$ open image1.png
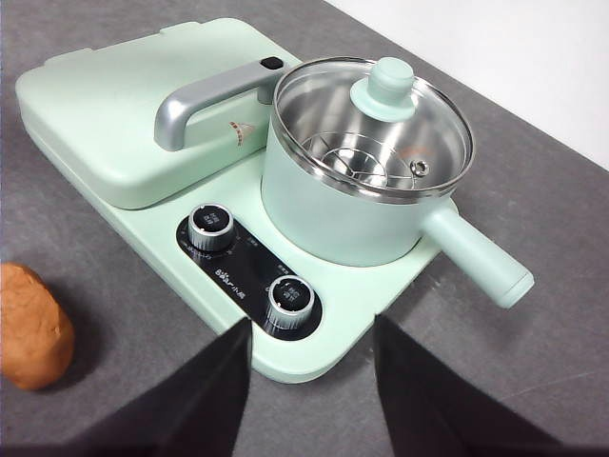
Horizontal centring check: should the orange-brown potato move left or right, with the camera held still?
right
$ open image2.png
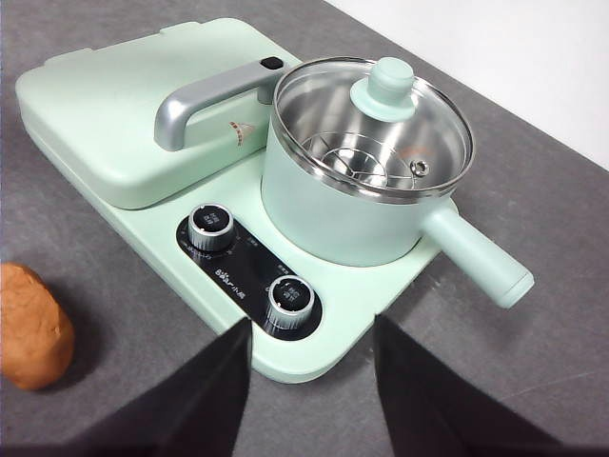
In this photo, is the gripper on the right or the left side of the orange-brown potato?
right
